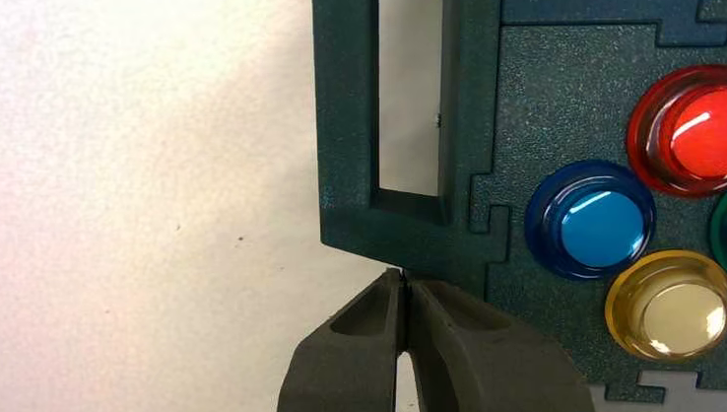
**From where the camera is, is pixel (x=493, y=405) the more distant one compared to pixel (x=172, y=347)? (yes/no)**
No

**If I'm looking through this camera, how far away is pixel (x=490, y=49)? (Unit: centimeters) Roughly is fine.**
10

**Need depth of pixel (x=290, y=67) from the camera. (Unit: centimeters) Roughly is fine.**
19

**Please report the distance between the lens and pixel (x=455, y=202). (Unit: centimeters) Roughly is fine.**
11

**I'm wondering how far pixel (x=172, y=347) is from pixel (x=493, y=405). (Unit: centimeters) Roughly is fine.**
21

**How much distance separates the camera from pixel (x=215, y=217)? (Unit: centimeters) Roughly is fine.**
21

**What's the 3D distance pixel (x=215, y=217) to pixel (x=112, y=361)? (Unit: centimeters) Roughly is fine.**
11

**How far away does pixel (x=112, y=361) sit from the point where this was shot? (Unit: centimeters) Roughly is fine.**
24

